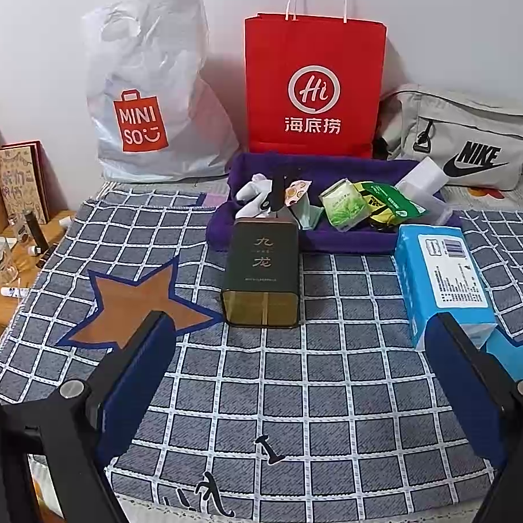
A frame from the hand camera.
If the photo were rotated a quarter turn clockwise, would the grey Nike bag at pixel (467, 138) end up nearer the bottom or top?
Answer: bottom
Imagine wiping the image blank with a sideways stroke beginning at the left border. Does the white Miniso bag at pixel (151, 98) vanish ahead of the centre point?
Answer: yes
